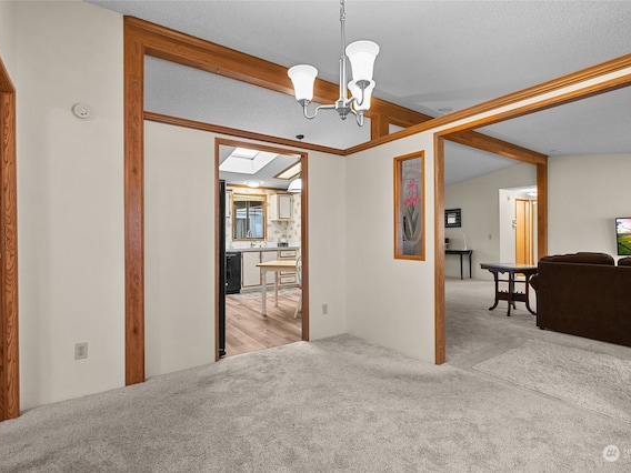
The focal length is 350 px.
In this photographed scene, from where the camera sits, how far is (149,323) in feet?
9.20

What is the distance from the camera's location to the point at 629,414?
1996mm

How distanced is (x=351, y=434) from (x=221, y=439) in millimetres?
688

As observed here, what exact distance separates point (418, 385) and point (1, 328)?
263 centimetres

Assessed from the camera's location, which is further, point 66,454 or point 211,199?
point 211,199

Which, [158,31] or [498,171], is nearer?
[158,31]

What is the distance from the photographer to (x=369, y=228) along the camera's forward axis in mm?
3630

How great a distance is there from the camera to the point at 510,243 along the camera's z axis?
27.3 ft

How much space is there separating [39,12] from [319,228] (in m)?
2.66

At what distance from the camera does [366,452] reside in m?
1.73

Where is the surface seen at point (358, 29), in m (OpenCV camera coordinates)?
(0.33, -1.57, 2.67)

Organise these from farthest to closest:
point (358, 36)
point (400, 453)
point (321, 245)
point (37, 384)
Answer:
point (321, 245)
point (358, 36)
point (37, 384)
point (400, 453)

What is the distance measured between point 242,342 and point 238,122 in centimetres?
283

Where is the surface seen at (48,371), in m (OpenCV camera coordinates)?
(-1.71, 0.87, 2.35)

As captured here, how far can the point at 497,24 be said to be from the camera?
2572mm

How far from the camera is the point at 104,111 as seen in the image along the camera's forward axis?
2513mm

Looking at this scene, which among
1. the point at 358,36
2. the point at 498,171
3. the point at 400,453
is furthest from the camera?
the point at 498,171

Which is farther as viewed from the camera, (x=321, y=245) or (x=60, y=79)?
(x=321, y=245)

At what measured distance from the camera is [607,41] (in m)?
2.71

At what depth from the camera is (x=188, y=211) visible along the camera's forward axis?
2.98 meters

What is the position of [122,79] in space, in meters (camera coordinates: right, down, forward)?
(-1.37, -1.12, 2.58)

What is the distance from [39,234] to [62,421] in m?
1.14

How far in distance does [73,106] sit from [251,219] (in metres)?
5.47
